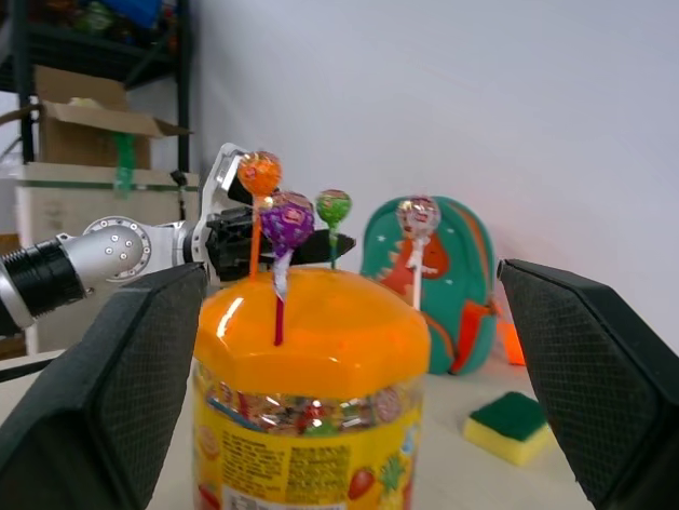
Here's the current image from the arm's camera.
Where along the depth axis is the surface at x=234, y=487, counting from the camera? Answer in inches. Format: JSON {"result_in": 8.7}
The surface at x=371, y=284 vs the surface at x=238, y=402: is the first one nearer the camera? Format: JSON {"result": false}
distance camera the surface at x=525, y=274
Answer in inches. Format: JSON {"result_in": 3.6}
